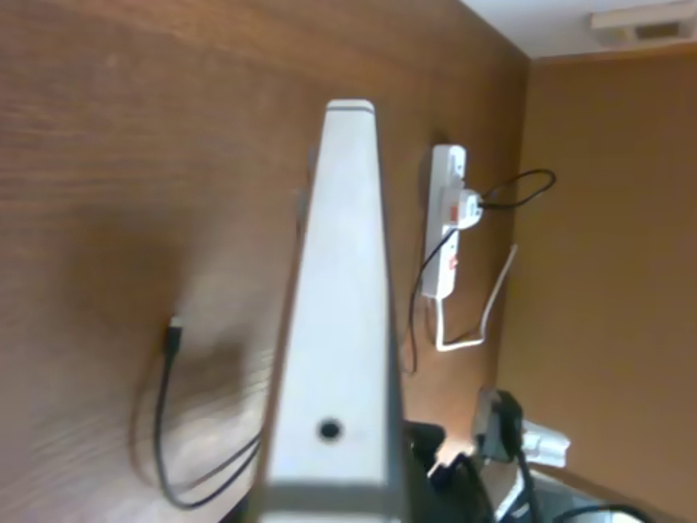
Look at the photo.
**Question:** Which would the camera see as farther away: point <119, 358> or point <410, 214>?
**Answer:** Point <410, 214> is farther.

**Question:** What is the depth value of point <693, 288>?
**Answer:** About 31.0 inches from the camera.

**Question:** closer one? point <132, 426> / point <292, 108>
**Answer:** Point <132, 426>.

